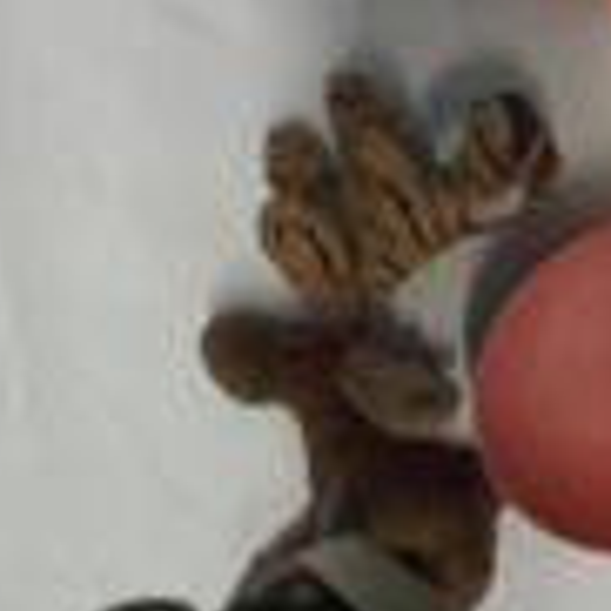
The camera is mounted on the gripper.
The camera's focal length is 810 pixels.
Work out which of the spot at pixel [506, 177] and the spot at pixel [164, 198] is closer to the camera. The spot at pixel [506, 177].
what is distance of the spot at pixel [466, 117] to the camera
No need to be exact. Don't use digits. Thirty-five centimetres.
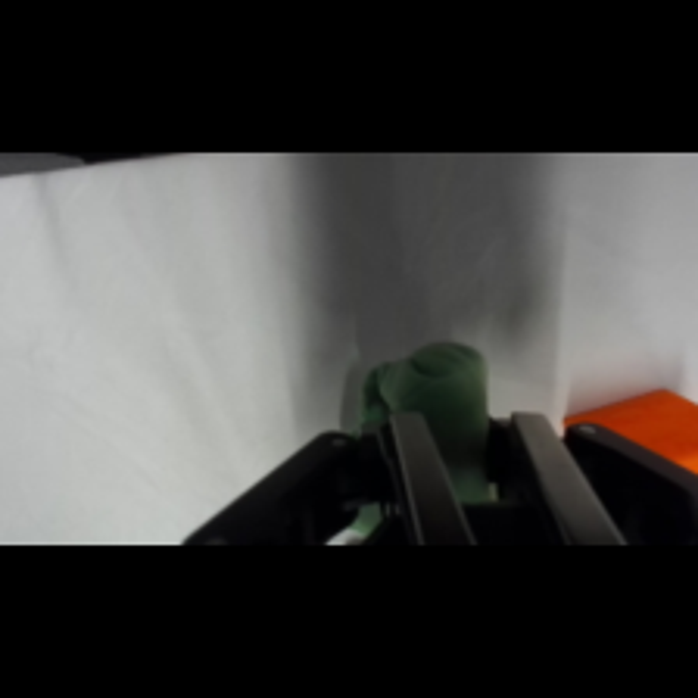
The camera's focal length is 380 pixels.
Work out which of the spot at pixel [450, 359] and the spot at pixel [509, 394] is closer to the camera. The spot at pixel [450, 359].
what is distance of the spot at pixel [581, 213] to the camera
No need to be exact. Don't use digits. Eighteen centimetres.
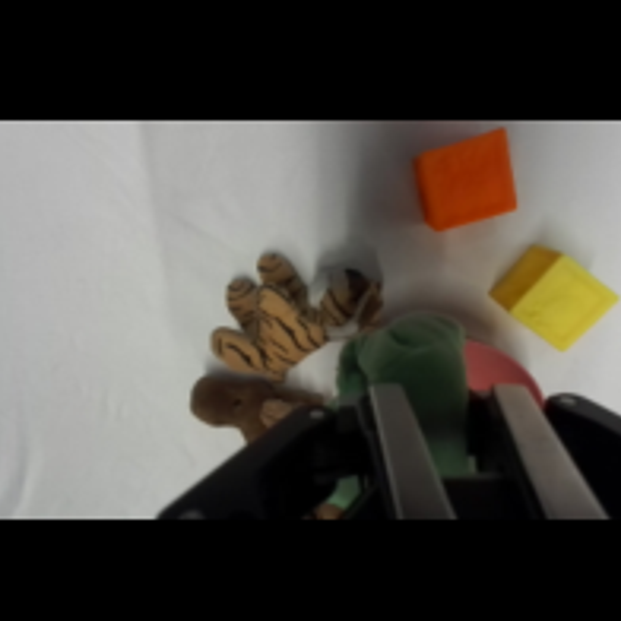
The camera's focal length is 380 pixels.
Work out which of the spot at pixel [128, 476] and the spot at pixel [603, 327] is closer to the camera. The spot at pixel [603, 327].
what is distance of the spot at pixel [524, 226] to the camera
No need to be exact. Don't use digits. Thirty-one centimetres.
